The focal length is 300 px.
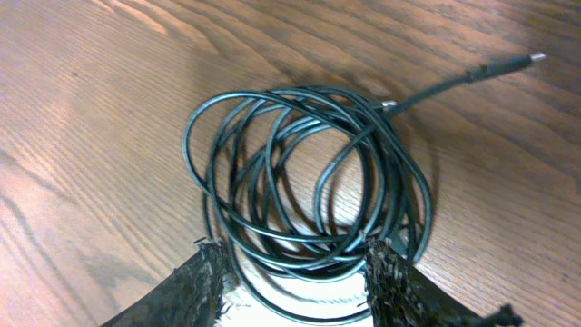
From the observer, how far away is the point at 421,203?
0.564 feet

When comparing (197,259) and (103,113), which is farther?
(103,113)

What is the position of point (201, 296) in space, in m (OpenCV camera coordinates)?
(-0.026, 0.041, 0.089)

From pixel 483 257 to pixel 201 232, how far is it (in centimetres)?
18.6

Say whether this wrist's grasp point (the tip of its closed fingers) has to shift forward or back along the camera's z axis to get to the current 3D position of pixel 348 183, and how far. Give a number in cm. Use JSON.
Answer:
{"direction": "forward", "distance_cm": 9.4}

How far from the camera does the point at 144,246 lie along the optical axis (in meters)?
0.246

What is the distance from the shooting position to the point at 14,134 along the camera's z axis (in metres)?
0.329

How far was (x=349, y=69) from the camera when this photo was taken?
194 mm

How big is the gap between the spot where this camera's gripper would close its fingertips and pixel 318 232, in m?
0.101

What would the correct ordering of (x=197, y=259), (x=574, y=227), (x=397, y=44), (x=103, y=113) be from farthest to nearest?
(x=103, y=113) → (x=397, y=44) → (x=574, y=227) → (x=197, y=259)

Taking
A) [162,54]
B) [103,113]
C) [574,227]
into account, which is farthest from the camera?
[103,113]

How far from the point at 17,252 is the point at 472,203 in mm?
422

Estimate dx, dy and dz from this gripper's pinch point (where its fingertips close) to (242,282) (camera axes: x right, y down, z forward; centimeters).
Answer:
(-3.1, 4.8, 10.7)

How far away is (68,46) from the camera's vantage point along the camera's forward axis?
306 mm

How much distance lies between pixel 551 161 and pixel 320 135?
0.125m

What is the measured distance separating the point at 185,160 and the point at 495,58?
8.22 inches

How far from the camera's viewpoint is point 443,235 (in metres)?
0.167

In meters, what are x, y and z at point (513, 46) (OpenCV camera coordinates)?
(0.125, -0.064, 0.162)

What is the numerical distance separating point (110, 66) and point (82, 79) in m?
0.041

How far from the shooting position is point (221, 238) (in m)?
0.217

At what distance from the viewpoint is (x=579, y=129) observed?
5.84 inches

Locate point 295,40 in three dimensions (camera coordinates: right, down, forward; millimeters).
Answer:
(5, -87, 211)

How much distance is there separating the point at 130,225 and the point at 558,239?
0.965 feet

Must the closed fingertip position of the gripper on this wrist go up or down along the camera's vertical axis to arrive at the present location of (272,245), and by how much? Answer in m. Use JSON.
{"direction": "down", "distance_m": 0.022}

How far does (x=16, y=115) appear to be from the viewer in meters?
0.330

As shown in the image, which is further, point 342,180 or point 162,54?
point 162,54

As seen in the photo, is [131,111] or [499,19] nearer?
[499,19]
